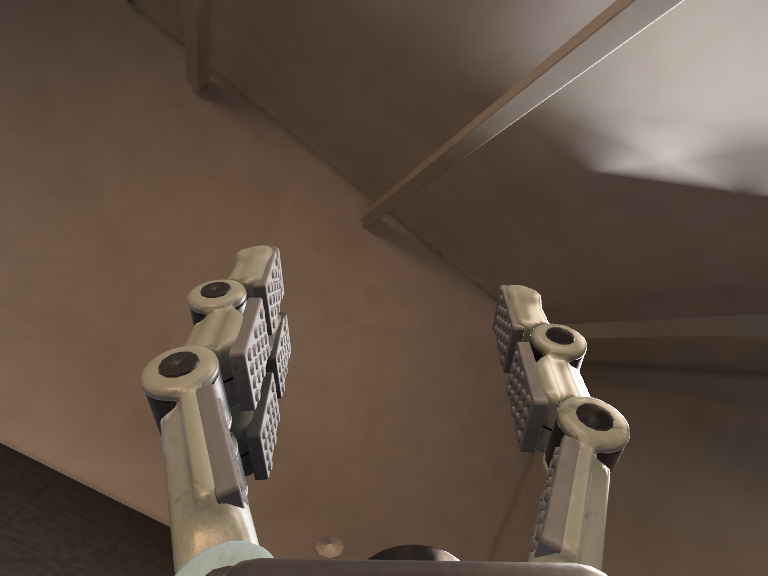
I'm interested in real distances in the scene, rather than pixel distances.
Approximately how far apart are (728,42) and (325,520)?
4.373 m

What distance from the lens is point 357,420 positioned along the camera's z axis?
13.782ft

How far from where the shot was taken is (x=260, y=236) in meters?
4.050

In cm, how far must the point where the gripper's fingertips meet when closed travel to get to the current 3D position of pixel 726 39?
241.9

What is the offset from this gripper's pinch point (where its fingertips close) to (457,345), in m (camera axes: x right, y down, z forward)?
(0.822, 0.636, 4.600)

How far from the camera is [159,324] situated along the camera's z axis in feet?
11.914

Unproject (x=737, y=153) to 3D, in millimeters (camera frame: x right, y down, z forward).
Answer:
(1791, -681, 2142)

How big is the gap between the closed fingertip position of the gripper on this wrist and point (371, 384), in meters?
4.270

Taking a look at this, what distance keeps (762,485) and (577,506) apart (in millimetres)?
4287

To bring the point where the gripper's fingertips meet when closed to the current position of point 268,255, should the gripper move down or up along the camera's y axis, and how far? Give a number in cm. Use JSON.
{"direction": "up", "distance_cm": 1.9}

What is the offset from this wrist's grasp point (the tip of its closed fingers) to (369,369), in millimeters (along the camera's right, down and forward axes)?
(-150, 822, 4167)

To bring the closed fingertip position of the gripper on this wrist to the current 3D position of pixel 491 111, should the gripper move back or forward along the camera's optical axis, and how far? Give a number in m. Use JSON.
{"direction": "forward", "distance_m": 2.221}

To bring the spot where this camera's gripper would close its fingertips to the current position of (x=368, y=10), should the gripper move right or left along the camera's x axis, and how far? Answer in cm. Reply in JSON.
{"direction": "left", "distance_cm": 9.7}

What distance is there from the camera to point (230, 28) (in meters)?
3.411

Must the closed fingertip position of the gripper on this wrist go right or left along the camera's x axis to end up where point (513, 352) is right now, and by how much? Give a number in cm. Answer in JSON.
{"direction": "right", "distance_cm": 3.7}

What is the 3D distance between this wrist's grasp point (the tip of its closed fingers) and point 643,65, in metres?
2.504

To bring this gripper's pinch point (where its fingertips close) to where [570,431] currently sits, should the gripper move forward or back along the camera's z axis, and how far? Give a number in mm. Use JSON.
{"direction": "back", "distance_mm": 54}

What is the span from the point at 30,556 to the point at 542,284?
4179 mm

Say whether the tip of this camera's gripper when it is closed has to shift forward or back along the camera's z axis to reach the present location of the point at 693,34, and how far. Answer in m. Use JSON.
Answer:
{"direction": "forward", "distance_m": 1.680}

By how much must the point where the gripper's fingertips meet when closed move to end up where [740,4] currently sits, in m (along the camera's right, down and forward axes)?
(1.400, -1.125, 1.519)
